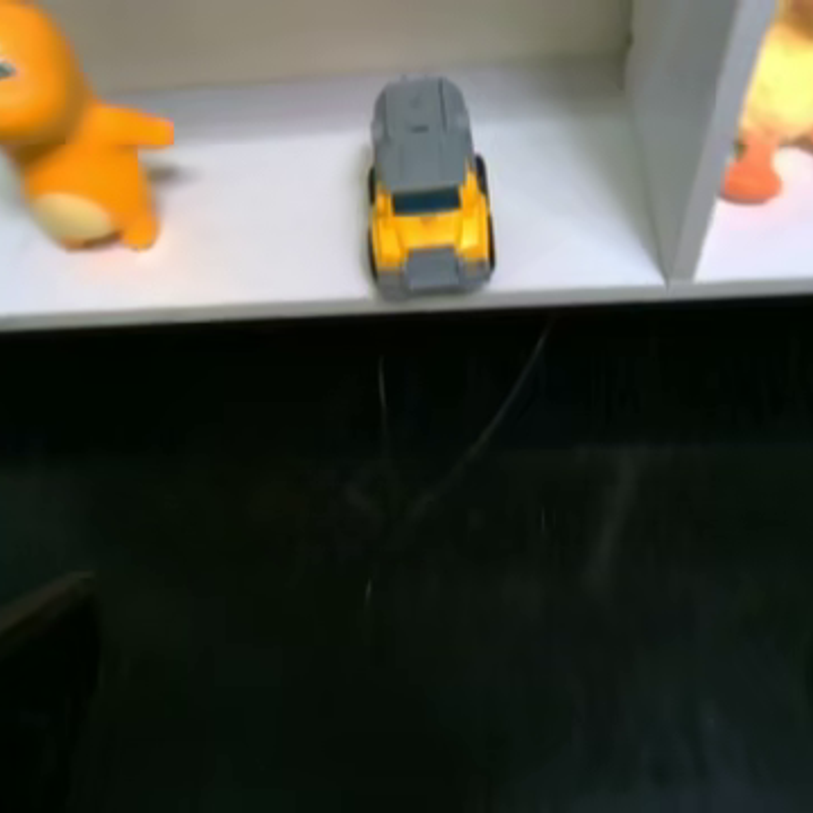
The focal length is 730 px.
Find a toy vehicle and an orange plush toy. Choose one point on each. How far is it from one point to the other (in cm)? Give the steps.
Toy vehicle: at (430, 238), depth: about 33.6 cm
Orange plush toy: at (12, 91), depth: about 31.4 cm
Gap in the image plane: about 19.0 cm
Depth gap = 33.6 - 31.4 = 2.2 cm
Straight-line distance = sqrt(gap in the image plane^2 + depth gap^2) = sqrt(19.0^2 + 2.2^2) = 19.1 cm
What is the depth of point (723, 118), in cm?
28.2
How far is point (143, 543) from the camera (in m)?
0.415
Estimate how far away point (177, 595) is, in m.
0.395
